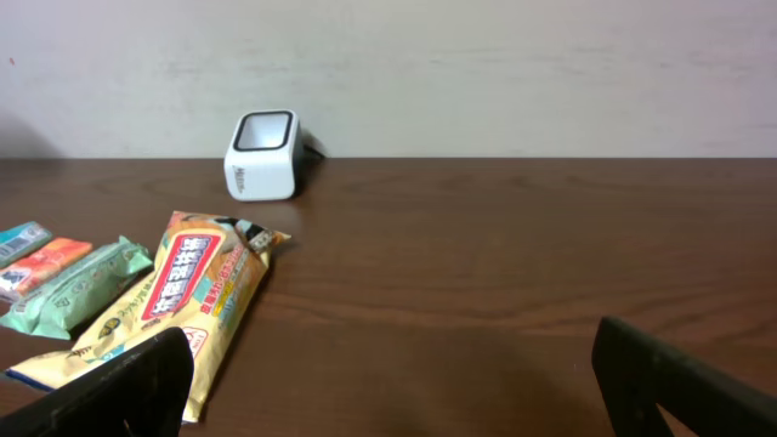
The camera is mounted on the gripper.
Q: lateral offset of the small green packet near (66, 301) from the end effector's fingertips. Measure in millimeters. Tell me briefly.
Around 262 millimetres left.
The small green packet near (66, 301) — how far ahead of the fingertips along the approach axis, in millimeters? Tell me briefly.
Around 188 millimetres to go.
How far forward, along the gripper's axis, is the snack bag near (192, 295) from the tips of the jaws, in millimeters? Tell me briefly.
Around 177 millimetres to go.
What lateral offset do the fingertips have to make up to be aligned with the snack bag near (192, 295), in millimeters? Tell me briefly.
It's 149 millimetres left.
